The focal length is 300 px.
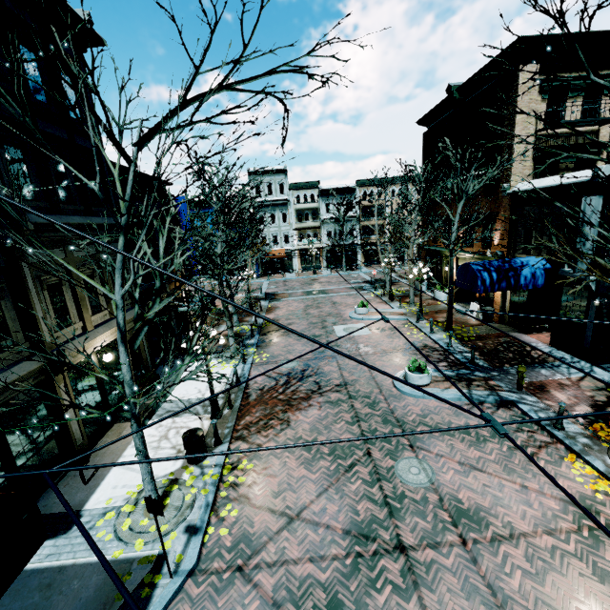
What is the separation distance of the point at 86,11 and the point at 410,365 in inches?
701

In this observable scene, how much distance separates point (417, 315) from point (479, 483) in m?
12.4

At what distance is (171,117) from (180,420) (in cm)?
985

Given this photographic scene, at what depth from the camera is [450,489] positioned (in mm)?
7688

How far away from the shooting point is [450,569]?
596 cm

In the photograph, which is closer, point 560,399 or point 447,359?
point 560,399

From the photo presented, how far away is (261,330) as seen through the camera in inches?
824

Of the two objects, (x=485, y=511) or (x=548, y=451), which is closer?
(x=485, y=511)

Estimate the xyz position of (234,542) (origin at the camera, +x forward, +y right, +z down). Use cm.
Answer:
(683, -157, 532)

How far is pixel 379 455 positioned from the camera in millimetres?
8992

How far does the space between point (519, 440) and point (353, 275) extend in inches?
1196

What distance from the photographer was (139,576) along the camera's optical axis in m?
6.18

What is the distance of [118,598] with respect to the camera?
5.80 meters

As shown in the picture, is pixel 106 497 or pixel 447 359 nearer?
pixel 106 497

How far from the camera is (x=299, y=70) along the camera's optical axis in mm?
5352

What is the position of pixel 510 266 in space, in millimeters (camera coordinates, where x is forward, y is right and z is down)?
(13781, 9281, -1744)

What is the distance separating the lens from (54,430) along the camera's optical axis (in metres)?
9.03

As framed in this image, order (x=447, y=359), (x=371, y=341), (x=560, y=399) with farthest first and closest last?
(x=371, y=341)
(x=447, y=359)
(x=560, y=399)

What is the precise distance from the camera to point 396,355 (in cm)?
1532

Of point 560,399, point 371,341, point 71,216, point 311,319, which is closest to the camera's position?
point 71,216

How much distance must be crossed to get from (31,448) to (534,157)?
23.6 m

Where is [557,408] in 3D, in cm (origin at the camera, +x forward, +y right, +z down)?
(1020, 843, 346)

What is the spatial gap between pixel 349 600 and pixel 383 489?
8.66 feet
